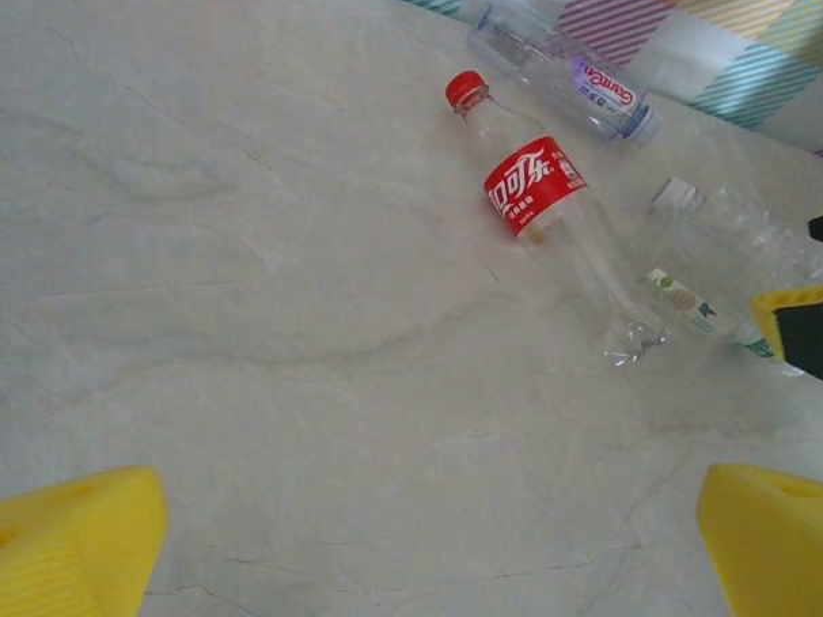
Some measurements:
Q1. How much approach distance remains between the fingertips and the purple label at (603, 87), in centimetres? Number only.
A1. 39.5

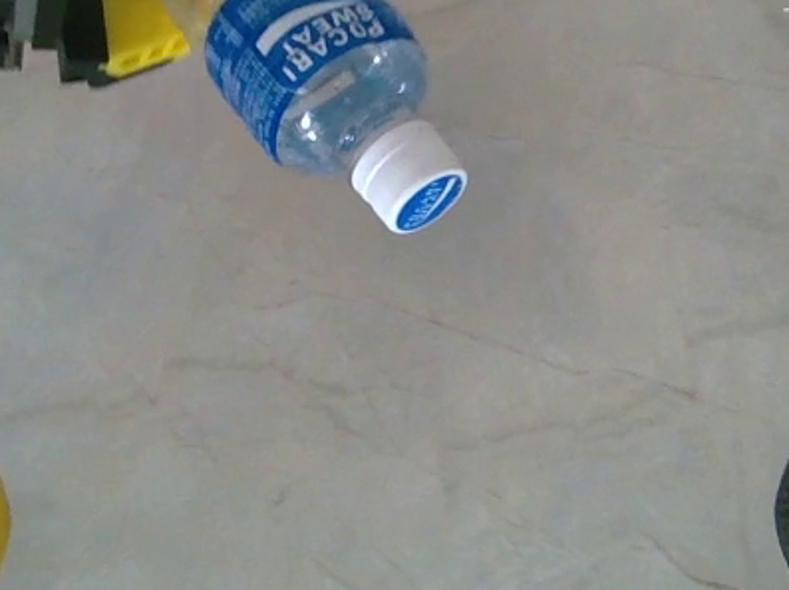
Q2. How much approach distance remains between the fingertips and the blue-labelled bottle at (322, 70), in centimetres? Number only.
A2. 15.4

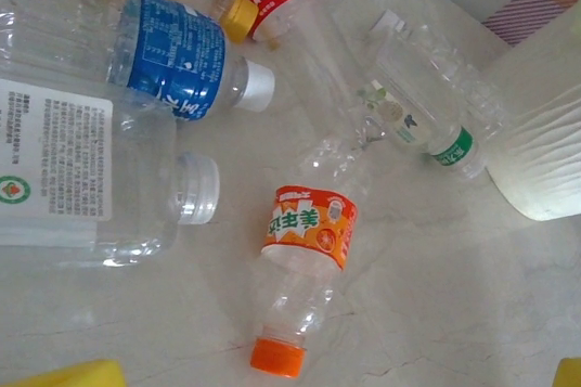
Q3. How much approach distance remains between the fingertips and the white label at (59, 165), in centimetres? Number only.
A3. 10.7

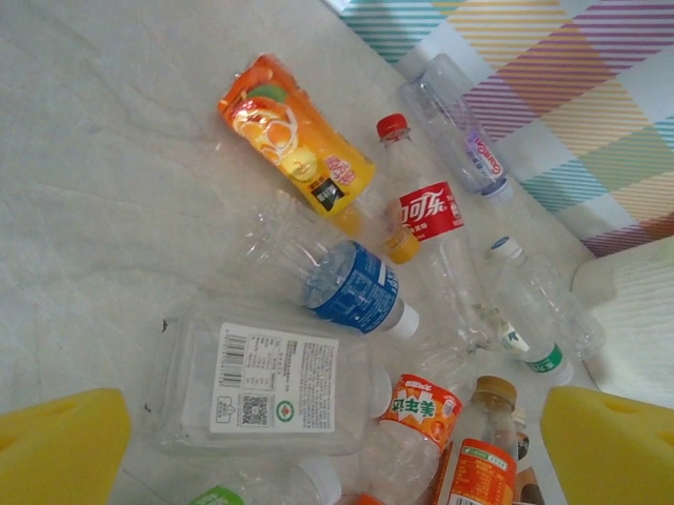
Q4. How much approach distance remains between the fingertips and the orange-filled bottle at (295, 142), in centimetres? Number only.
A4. 25.0

